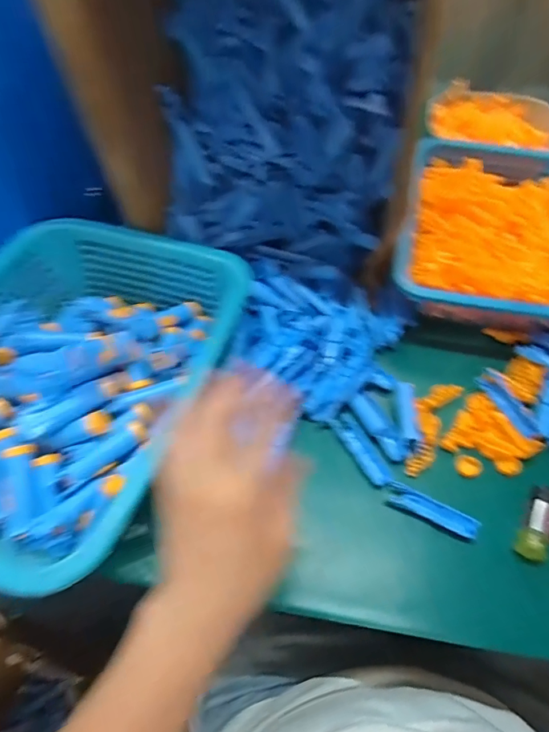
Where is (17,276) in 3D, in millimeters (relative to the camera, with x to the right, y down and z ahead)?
(-266, -92, 492)

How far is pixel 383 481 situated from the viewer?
413 millimetres

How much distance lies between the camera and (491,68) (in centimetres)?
78.5

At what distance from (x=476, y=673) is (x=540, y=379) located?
0.974 feet

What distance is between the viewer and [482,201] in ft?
1.801

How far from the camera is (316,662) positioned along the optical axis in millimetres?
444

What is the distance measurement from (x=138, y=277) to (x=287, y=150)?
0.244 meters

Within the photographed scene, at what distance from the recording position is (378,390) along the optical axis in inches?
18.87

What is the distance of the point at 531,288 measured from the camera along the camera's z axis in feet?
1.514

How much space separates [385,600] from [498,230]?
436mm

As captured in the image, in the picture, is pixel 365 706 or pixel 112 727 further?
pixel 365 706

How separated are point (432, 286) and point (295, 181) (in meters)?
0.230

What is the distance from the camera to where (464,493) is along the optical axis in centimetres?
41.6

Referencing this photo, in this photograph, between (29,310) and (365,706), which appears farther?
(29,310)

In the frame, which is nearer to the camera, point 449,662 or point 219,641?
point 219,641

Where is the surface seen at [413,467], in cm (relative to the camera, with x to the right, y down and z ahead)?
(13.0, 9.6, 42.2)

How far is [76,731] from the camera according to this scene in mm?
257

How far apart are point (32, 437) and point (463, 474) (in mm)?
382

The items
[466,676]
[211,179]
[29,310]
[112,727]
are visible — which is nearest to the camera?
[112,727]

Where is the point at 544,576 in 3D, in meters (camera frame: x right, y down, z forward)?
(0.223, 0.174, 0.361)

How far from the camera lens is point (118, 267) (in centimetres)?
52.2

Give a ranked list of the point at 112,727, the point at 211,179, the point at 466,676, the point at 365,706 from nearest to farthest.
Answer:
the point at 112,727 < the point at 365,706 < the point at 466,676 < the point at 211,179

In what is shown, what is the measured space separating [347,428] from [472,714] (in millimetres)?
266
